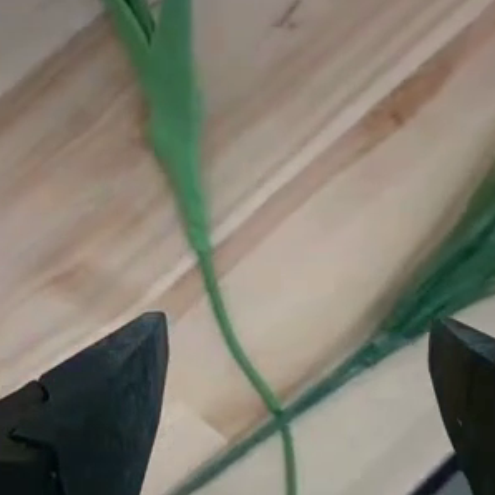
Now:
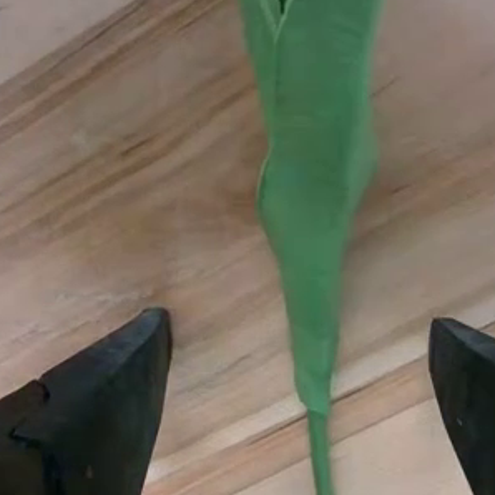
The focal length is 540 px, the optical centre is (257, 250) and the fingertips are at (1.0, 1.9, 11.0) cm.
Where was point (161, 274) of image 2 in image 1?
[104, 190]
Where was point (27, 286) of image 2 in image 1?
[26, 213]
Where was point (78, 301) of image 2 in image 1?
[58, 217]
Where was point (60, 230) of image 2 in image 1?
[41, 176]
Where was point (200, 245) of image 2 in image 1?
[121, 168]
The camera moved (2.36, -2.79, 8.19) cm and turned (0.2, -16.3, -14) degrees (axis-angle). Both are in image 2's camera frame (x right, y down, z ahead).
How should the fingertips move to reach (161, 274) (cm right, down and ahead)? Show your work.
Match in image 1: (104, 190)
Lens distortion: small
With the camera's turn undone = (104, 190) rotated by (-0.2, 16.3, 14) degrees = (278, 178)
Shift in x = 278 - 161 = 117 px
Pixels from centre = 278 - 257 = 21 px
Depth = (focal length × move right - pixels from centre × move ahead) / shift = (540 × 2.36 - 21 × 8.19) / 117 = (1274.4 - 171.99) / 117 = 1102.41 / 117 = 9.4 cm
Right of the camera = (x - centre x) × depth / focal length = (161 - 257) × 9.4 / 540 = -1.7 cm
Down from the camera = (y - centre y) × depth / focal length = (274 - 250) × 9.4 / 540 = 0.4 cm
Offset = (right, down, depth) - fingertips = (-1.7, 0.4, 9.4) - (1.0, 1.9, 11.0) = (-2.7, -1.5, -1.6) cm
Between the fingers? no
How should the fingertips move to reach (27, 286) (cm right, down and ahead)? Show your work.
Match in image 1: (26, 213)
Lens distortion: small
With the camera's turn undone = (26, 213) rotated by (-0.2, 16.3, 14) degrees = (205, 185)
Shift in x = 205 - 27 = 178 px
Pixels from centre = 205 - 257 = -52 px
Depth = (focal length × move right - pixels from centre × move ahead) / shift = (540 × 2.36 - (-52) × 8.19) / 178 = (1274.4 - (-425.88)) / 178 = 1700.28 / 178 = 9.6 cm
Right of the camera = (x - centre x) × depth / focal length = (27 - 257) × 9.6 / 540 = -4.1 cm
Down from the camera = (y - centre y) × depth / focal length = (286 - 250) × 9.6 / 540 = 0.6 cm
Offset = (right, down, depth) - fingertips = (-4.1, 0.6, 9.6) - (1.0, 1.9, 11.0) = (-5.1, -1.3, -1.4) cm
Between the fingers? no
